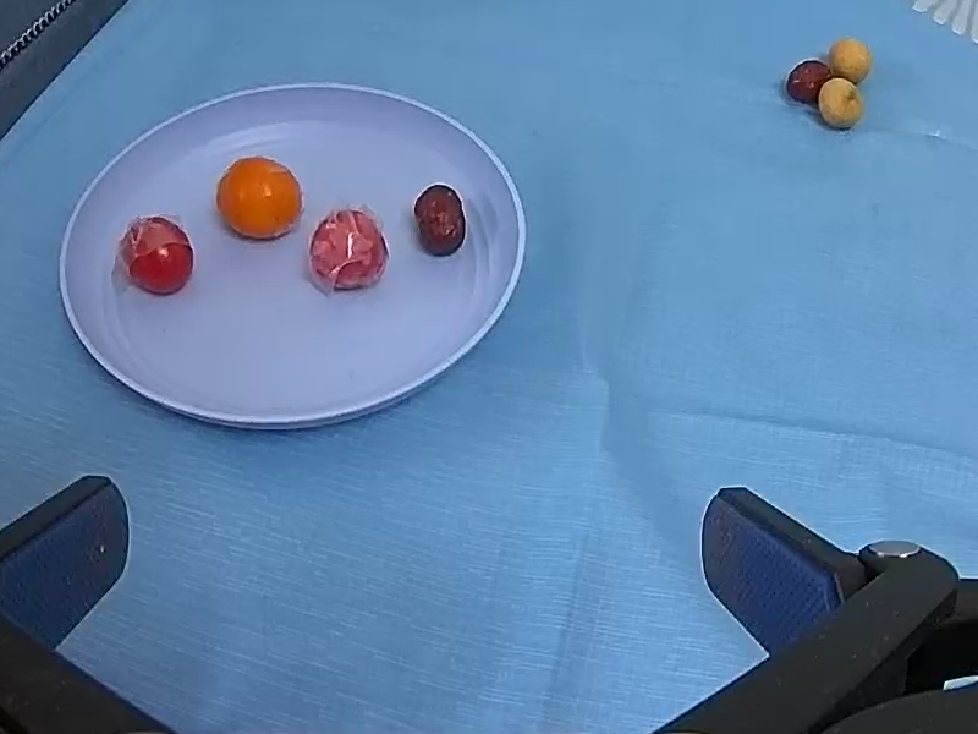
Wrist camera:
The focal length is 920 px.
<question>A person faces the camera. To push the orange at [257, 200] toward the wrinkled brown date, which way should they slide it, their left or right?</question>
<answer>left</answer>
<question>To put the small yellow fruit at [841, 105] dead centre, is aiming the camera a bit more to the left the correct fix?</question>
<answer>no</answer>
<question>Looking from the camera, where would a wedge on the wrinkled brown date stop it from drifting sideways into the small yellow fruit at [841, 105], left or right?</question>
<answer>right</answer>
